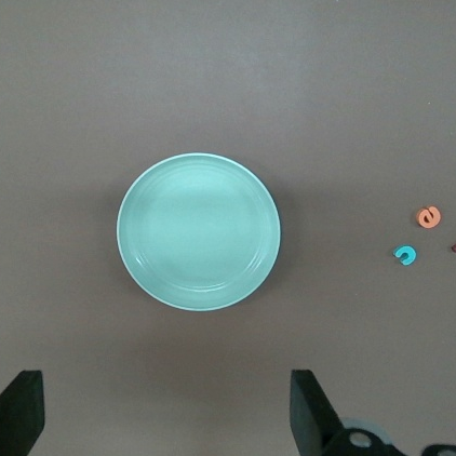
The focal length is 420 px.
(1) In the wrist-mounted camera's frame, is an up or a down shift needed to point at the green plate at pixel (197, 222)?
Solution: up
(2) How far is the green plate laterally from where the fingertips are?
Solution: right 13 mm
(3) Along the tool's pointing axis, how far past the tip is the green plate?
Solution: 363 mm
